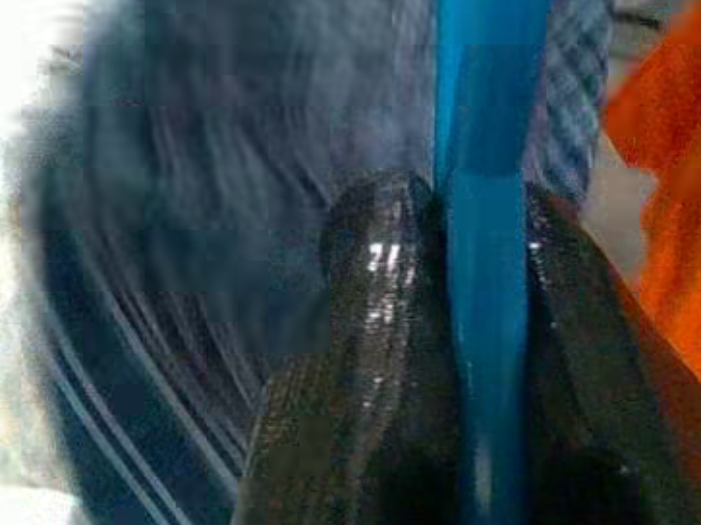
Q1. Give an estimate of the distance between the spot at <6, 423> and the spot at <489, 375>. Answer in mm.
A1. Approximately 889 mm.

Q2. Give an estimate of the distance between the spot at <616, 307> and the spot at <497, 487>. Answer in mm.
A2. Approximately 19 mm.

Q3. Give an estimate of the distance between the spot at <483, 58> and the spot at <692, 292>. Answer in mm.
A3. Approximately 443 mm.

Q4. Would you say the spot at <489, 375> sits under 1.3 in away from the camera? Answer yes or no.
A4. No.

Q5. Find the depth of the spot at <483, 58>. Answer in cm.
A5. That's 6.4 cm.

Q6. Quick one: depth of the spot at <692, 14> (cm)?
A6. That's 43.1 cm.

